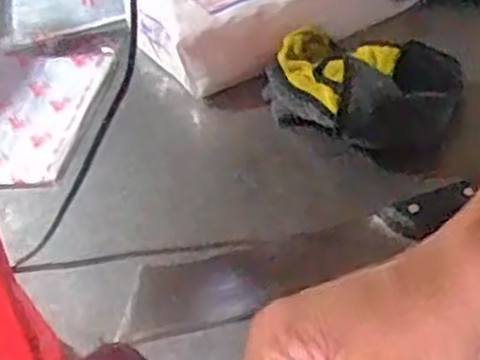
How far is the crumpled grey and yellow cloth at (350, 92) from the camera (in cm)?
63.8
